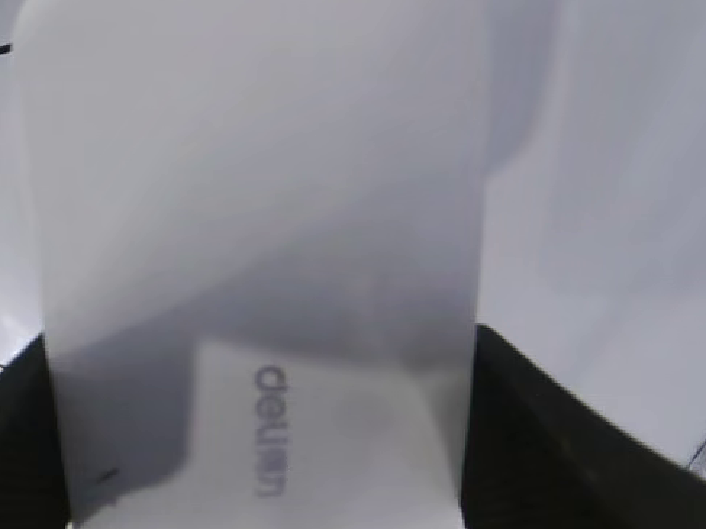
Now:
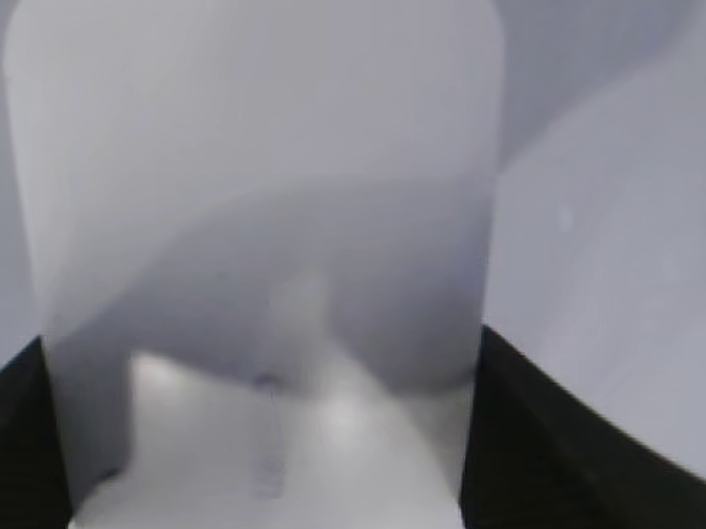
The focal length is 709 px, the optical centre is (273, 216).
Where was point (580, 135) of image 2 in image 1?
out of view
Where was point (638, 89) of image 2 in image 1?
out of view
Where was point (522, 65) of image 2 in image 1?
out of view
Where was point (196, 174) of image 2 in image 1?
out of view
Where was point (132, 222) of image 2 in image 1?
out of view
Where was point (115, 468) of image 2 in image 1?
moved
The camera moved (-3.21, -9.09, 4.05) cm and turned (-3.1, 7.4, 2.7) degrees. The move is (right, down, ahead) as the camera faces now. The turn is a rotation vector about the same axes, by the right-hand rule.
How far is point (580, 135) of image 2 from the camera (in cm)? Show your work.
In image 1: out of view, so can't triangulate
Estimated depth ≈ 15.8 cm
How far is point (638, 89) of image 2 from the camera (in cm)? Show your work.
In image 1: out of view, so can't triangulate
Estimated depth ≈ 15.5 cm
